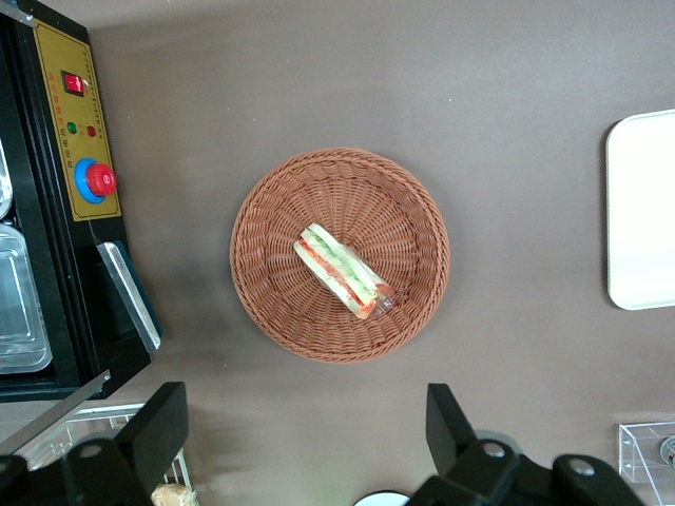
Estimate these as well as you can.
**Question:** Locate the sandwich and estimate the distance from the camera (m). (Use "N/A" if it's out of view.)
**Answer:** (343, 270), 0.504 m

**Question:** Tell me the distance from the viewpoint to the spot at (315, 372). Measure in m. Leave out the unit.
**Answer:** 0.642

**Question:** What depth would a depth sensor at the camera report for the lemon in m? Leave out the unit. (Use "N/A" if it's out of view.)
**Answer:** N/A

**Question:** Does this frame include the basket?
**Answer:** yep

